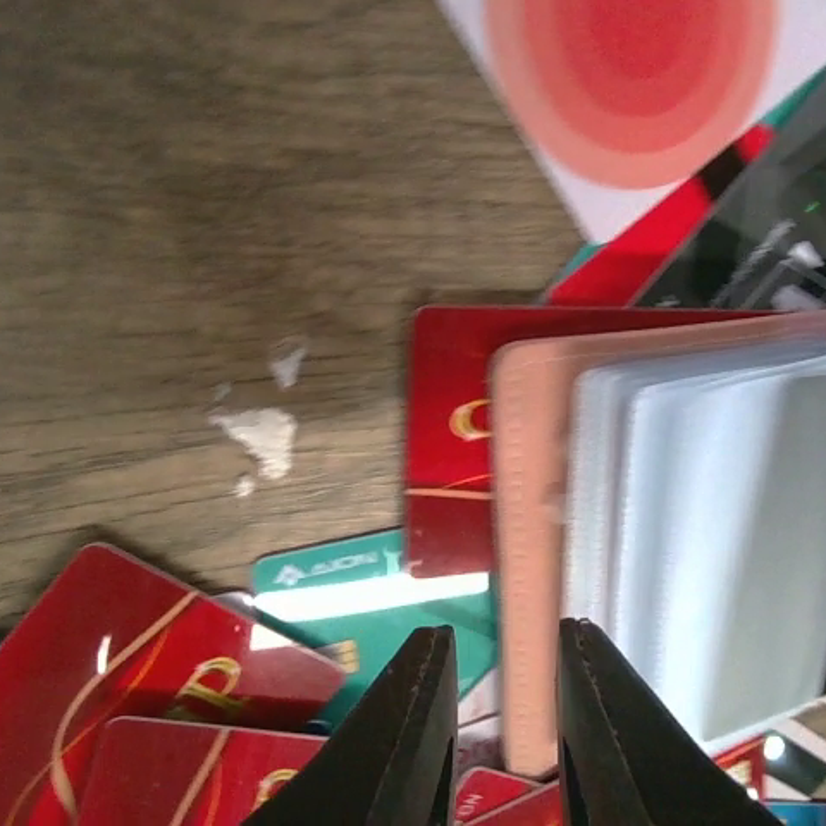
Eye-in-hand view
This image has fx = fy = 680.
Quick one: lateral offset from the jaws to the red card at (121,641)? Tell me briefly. Something like 0.067 meters to the left.
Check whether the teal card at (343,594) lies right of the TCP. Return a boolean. false
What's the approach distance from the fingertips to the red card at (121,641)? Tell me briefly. Something like 0.017 meters.
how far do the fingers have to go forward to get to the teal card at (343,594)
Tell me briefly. The teal card at (343,594): 0.032 meters.
